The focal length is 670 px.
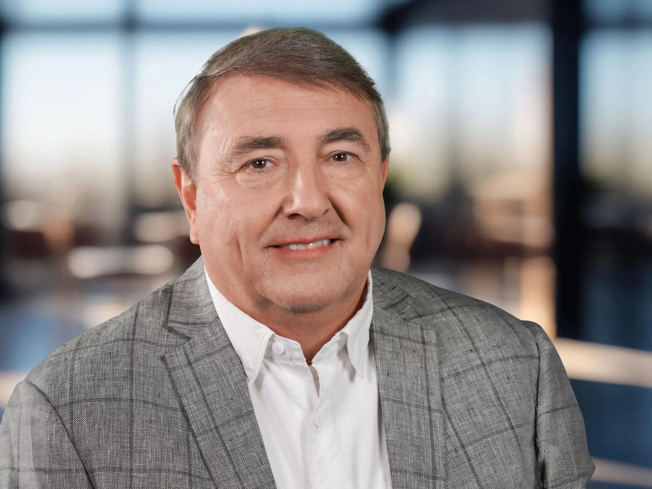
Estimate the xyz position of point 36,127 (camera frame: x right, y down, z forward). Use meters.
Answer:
(-2.88, -1.16, 6.70)

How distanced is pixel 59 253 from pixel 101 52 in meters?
2.05

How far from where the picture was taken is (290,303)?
46.6 inches

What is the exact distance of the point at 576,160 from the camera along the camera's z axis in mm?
6350

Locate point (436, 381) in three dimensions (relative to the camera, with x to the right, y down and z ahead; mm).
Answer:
(218, 269, 1319)

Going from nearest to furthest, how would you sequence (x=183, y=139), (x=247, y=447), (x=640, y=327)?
(x=247, y=447) < (x=183, y=139) < (x=640, y=327)

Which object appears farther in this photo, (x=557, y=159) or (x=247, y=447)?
(x=557, y=159)

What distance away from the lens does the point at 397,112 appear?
6.69 meters

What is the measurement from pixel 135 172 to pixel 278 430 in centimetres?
584

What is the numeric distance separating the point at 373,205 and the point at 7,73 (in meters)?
6.59

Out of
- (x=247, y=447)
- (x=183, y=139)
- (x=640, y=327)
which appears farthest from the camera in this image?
(x=640, y=327)

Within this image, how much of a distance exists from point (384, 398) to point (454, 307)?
11.6 inches

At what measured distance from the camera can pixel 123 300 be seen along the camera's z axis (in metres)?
6.56

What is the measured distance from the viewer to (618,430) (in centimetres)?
399

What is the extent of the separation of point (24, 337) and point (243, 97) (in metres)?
5.49

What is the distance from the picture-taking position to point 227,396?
1187 mm

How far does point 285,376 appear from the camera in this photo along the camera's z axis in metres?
1.29

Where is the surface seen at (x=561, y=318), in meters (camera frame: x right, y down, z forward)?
(2.19, 0.69, 6.22)

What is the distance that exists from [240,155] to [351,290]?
0.32 m

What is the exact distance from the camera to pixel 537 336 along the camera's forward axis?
56.3 inches

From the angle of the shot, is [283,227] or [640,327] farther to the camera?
[640,327]

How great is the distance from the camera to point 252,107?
118 centimetres
